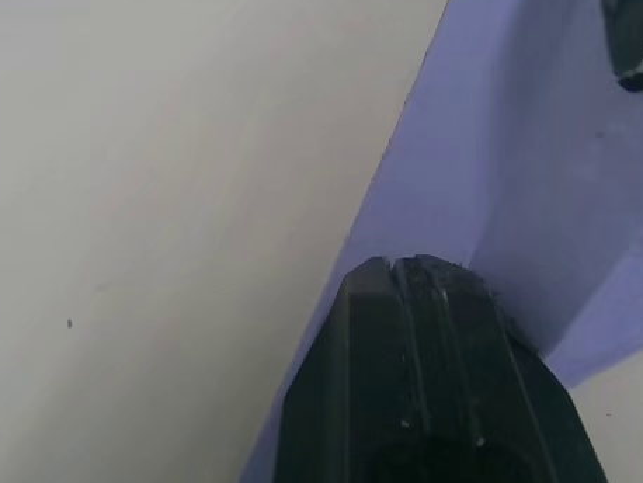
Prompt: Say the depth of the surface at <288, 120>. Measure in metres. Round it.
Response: 0.13 metres.

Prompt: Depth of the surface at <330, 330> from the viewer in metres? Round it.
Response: 0.07 metres, roughly.

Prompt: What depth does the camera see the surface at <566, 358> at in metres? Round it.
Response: Roughly 0.09 metres from the viewpoint.

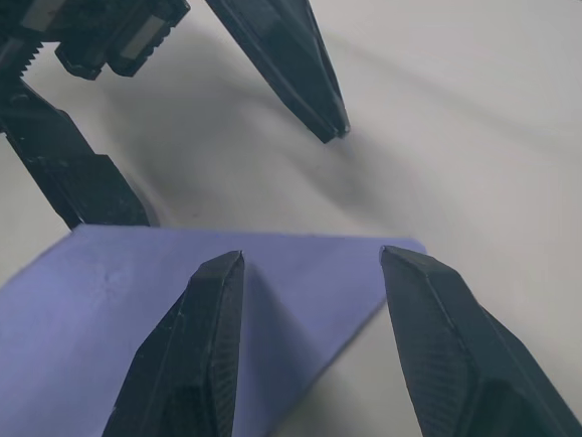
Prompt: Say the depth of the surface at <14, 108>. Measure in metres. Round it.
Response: 0.13 metres.

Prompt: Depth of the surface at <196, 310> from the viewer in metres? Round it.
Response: 0.07 metres, roughly.

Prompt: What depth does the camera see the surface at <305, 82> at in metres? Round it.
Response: Roughly 0.11 metres from the viewpoint.

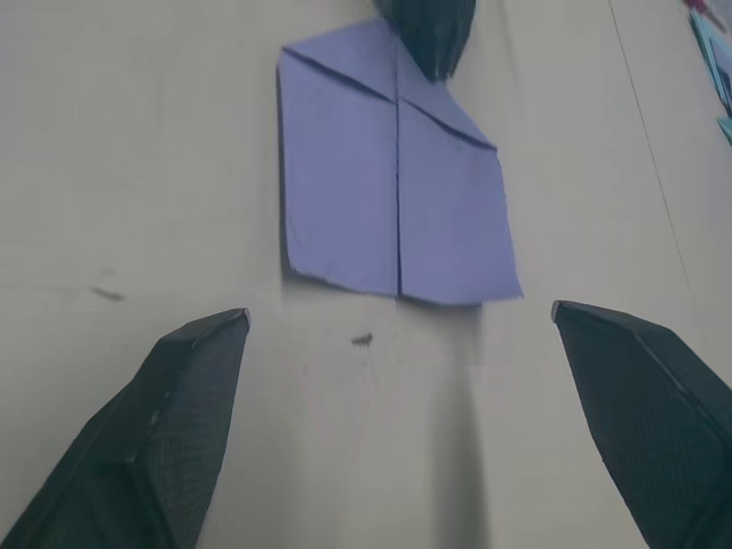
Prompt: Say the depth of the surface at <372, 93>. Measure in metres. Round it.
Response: 0.16 metres.

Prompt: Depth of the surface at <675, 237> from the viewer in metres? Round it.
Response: 0.27 metres, roughly.

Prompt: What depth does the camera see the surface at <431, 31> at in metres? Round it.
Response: Roughly 0.17 metres from the viewpoint.

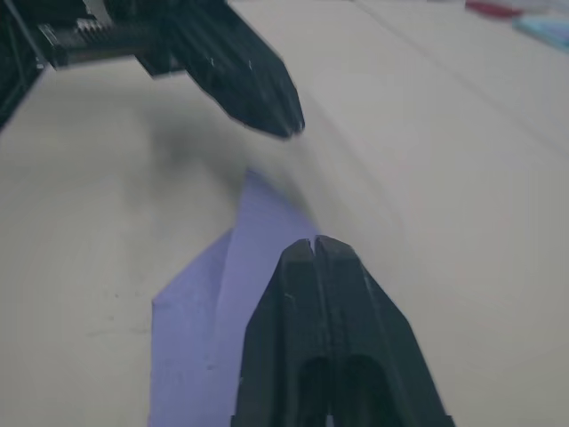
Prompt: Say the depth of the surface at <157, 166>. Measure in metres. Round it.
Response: 0.20 metres.

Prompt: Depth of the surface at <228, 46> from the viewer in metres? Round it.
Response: 0.13 metres, roughly.

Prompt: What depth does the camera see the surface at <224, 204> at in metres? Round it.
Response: Roughly 0.19 metres from the viewpoint.

